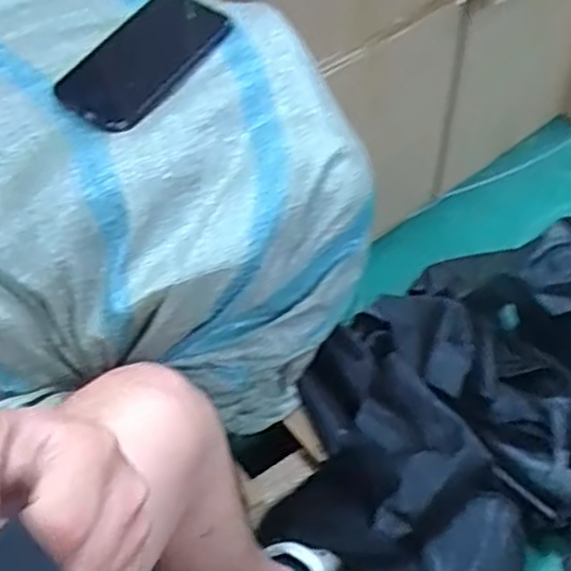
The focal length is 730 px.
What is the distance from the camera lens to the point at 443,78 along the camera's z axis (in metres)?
1.24

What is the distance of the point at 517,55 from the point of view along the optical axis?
51.90 inches

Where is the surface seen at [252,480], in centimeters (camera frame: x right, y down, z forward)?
(-4.5, 26.1, 95.0)

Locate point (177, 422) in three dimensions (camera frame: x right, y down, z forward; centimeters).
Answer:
(-8.0, 10.2, 52.6)

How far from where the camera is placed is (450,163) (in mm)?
1448

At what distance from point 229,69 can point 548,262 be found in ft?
1.99

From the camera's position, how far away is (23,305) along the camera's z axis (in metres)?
0.55

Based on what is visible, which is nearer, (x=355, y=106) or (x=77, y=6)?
(x=77, y=6)

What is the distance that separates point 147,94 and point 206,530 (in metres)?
0.36

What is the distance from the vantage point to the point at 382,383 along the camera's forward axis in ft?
3.21

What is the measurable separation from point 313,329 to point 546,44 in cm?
88.9

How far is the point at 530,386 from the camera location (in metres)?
0.98

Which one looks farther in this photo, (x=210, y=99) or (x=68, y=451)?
(x=210, y=99)

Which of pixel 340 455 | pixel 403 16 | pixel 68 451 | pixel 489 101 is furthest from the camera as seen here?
pixel 489 101

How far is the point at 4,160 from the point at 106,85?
0.10 m

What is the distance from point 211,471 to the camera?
0.58m

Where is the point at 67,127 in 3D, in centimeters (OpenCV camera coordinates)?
(-17.5, -12.4, 59.5)

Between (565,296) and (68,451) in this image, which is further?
(565,296)

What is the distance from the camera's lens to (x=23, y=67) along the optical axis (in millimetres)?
635

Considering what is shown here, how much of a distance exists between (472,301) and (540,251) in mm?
122

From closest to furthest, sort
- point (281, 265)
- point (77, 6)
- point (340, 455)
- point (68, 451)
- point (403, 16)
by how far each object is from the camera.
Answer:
point (68, 451)
point (281, 265)
point (77, 6)
point (340, 455)
point (403, 16)

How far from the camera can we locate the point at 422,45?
1148mm

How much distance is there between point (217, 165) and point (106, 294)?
137 millimetres
